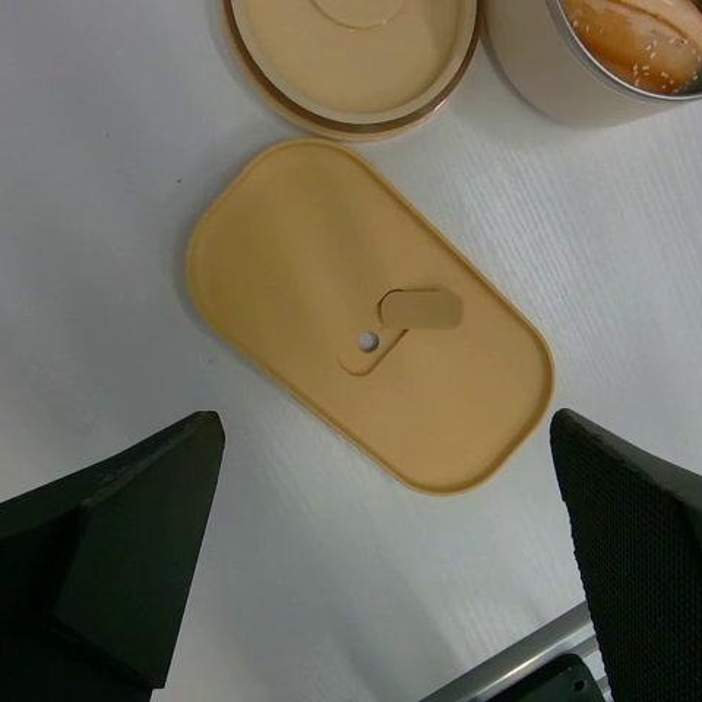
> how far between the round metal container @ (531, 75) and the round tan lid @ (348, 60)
8.0 cm
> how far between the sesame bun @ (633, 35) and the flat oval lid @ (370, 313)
15.6 cm
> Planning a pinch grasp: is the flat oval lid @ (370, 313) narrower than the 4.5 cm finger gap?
no
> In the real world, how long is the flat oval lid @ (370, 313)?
18.9 cm
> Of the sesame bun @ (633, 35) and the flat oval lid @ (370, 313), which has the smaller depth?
the sesame bun
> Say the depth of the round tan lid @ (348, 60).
24.7 cm
